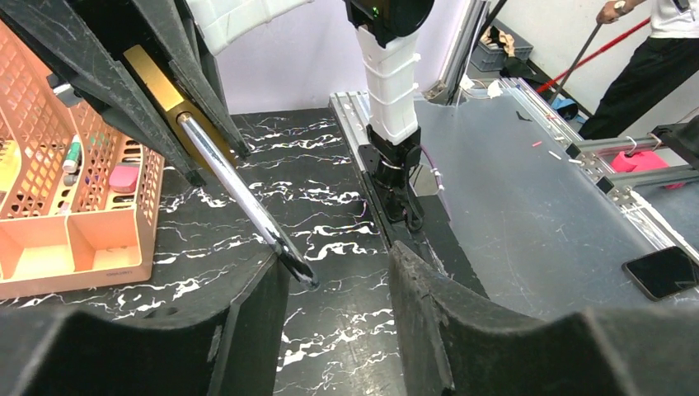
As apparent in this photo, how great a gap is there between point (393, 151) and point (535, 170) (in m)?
0.394

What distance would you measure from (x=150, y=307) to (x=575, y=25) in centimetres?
288.7

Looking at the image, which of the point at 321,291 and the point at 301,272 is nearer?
the point at 301,272

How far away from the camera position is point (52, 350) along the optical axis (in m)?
0.033

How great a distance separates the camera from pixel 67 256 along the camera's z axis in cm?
49.9

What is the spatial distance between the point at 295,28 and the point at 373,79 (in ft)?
1.087

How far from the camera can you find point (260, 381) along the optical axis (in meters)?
0.097

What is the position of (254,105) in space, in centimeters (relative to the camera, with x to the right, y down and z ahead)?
(-20.1, -21.8, 80.7)

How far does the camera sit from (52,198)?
1.890ft

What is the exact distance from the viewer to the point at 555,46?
249.6cm

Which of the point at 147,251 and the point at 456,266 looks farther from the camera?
the point at 456,266

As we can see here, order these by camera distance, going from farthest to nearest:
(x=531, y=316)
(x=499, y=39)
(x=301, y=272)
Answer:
(x=499, y=39), (x=531, y=316), (x=301, y=272)

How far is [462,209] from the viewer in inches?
26.52

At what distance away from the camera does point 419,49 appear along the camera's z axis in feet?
2.708

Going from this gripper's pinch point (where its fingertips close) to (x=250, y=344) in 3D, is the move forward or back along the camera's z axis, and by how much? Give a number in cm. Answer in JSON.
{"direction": "back", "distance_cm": 6.3}

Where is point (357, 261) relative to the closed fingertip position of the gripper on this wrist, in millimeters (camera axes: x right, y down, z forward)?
(25, 78, 423)

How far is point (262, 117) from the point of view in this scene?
77.9cm

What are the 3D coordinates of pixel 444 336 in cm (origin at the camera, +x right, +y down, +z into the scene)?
(2.0, 2.6, 6.8)

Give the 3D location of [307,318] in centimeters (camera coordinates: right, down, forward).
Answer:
(-5.1, 16.5, 50.2)

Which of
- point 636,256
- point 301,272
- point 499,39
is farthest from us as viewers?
point 499,39

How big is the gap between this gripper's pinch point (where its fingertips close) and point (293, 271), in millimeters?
25

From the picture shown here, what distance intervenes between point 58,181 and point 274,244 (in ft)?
2.161

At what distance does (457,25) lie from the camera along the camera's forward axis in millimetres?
804

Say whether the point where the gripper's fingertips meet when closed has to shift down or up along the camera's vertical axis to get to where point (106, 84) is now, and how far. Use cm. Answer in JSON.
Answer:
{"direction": "up", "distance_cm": 6.2}

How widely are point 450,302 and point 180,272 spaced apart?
1.718 ft

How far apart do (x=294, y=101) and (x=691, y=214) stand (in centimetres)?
90.7

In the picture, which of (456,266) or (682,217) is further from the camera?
(682,217)
